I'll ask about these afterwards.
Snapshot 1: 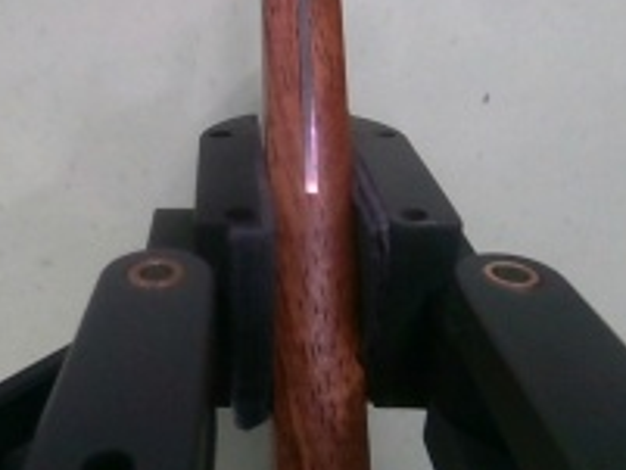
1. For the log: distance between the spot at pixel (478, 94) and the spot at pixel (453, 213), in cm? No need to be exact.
Close to 6 cm.
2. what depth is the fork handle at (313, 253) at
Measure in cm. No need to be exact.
That's 8 cm.
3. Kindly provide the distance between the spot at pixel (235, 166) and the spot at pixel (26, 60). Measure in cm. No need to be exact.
It's about 5 cm.
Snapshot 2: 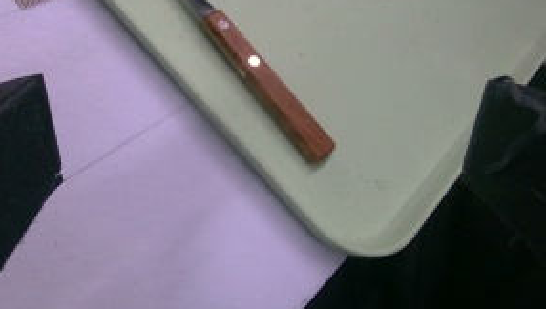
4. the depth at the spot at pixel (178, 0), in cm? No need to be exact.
Somewhere near 23 cm.
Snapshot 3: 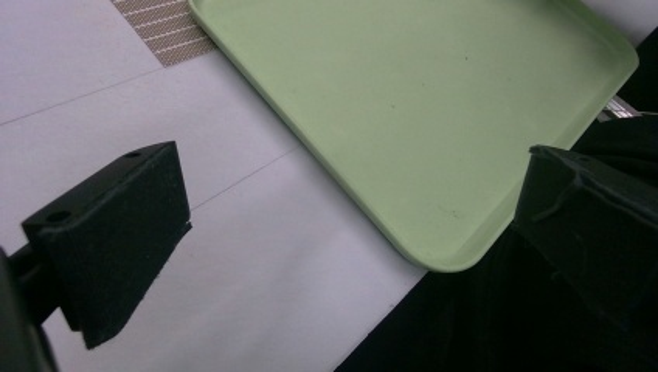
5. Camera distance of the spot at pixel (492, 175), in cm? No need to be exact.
Approximately 24 cm.
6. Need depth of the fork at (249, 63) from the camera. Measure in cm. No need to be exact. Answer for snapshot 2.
Depth: 21 cm.
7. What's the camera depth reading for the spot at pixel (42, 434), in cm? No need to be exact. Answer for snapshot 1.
That's 5 cm.
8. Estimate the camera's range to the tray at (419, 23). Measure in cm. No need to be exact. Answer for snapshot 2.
Close to 30 cm.
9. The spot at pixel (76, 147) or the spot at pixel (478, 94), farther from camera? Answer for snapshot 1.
The more distant is the spot at pixel (478, 94).
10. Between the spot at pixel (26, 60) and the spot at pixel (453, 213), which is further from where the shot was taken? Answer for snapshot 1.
The spot at pixel (26, 60) is the more distant one.
